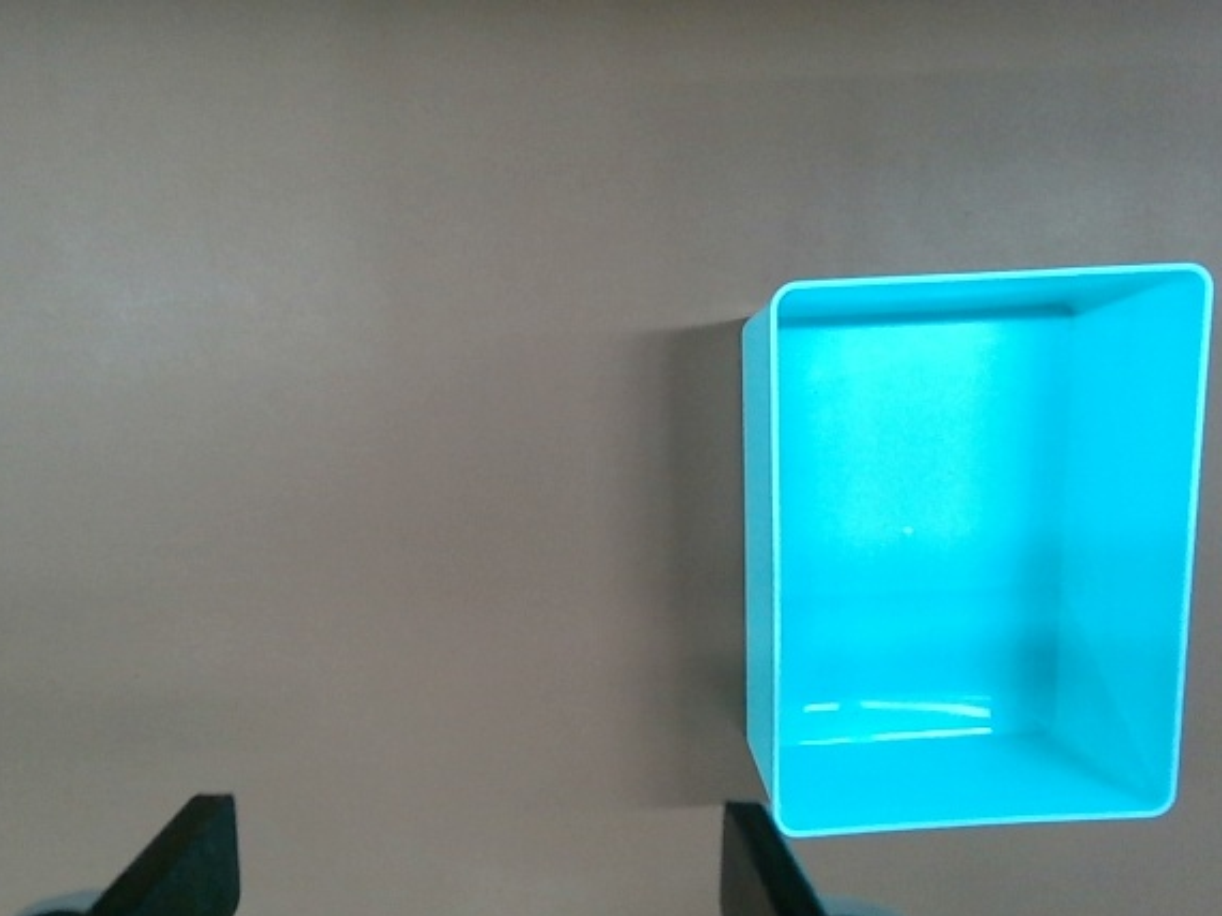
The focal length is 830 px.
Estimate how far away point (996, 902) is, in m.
0.60
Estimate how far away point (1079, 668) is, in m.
0.55
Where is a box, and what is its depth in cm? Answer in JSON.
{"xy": [921, 493], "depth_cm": 55.7}
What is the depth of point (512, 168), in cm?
52.5
